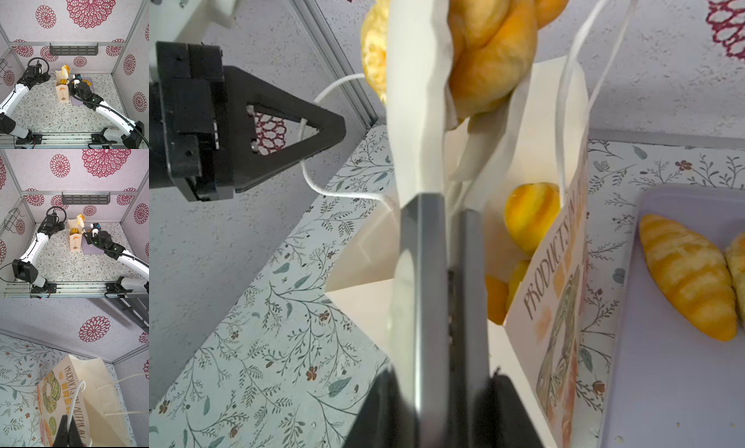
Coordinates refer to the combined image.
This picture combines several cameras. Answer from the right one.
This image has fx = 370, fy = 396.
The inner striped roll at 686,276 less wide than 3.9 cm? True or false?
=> False.
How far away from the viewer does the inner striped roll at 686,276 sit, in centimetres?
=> ~36.5 cm.
